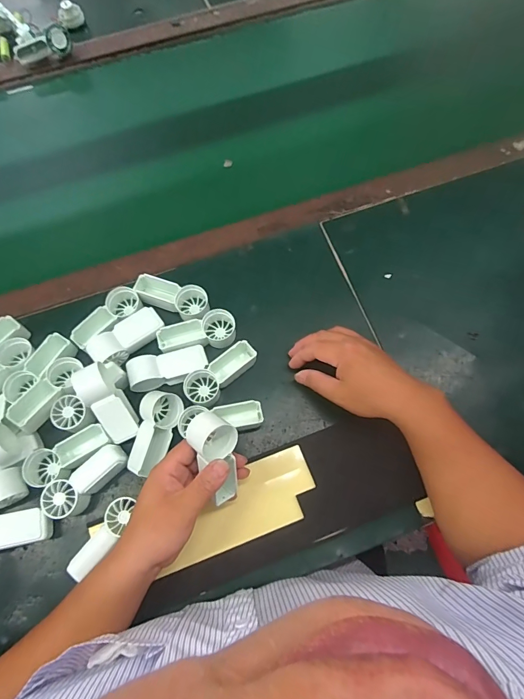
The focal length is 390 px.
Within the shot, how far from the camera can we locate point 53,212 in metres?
0.594

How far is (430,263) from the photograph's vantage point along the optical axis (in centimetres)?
52.7

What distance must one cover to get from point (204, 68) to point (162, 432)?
25.17 inches

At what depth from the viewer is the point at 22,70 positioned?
2.184 feet

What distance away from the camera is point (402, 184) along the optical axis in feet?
1.899

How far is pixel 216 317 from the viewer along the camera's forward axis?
0.488 m

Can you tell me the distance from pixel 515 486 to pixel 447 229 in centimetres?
34.1

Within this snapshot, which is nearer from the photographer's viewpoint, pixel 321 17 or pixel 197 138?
pixel 197 138

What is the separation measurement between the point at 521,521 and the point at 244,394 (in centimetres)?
29.9

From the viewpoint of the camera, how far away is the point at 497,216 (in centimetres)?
55.1

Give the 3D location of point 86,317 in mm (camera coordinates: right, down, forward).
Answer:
(-211, -38, 459)

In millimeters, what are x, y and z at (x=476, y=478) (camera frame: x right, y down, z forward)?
(209, 127, 380)

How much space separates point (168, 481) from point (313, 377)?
190 mm

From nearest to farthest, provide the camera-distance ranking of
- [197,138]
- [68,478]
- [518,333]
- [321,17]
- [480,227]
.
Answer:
[68,478], [518,333], [480,227], [197,138], [321,17]

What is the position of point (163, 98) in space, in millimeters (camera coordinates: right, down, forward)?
(-168, -425, 675)

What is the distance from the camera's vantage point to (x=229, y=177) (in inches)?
23.61

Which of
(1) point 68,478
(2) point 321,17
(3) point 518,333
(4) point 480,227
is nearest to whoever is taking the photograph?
(1) point 68,478

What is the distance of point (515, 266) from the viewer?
1.728 ft

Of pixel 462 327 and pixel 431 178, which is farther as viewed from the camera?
pixel 431 178

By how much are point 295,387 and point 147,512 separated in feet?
0.722

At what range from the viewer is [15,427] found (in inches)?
16.35

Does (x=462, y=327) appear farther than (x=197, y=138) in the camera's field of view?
No

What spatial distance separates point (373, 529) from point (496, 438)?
0.572 ft
